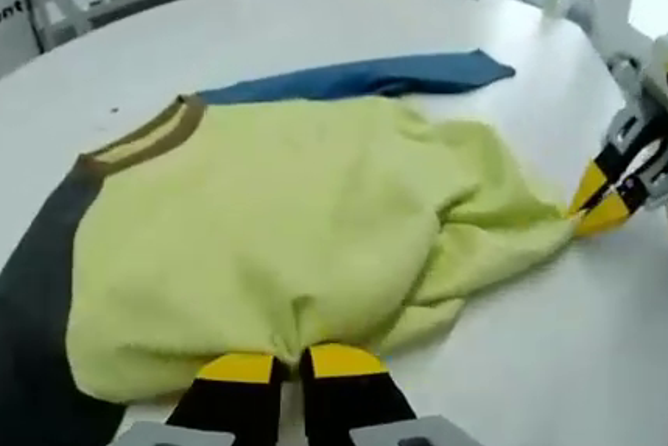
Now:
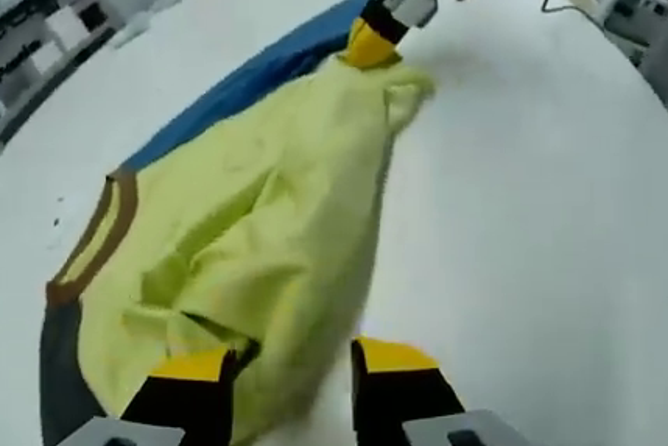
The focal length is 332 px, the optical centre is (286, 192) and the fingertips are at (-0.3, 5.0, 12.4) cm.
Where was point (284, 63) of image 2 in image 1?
[374, 79]
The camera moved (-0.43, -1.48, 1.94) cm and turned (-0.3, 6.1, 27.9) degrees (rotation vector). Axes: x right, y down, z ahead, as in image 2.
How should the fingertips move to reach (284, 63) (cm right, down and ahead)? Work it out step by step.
Same point in image 1: (374, 79)
Lens distortion: small
With the camera's turn undone = (374, 79) rotated by (0.3, -6.1, -27.9) degrees = (276, 59)
Disparity in x = 276 - 284 = -8 px, too small to triangulate
Estimated depth ≈ 30.6 cm
Right of the camera ≈ -0.3 cm
Down from the camera ≈ -12.6 cm
From the fingertips = (right, down, depth) - fingertips = (-0.3, -12.6, 30.6) - (-0.3, 5.0, 12.4) = (0.0, -17.6, 18.2) cm
Between the fingers? no
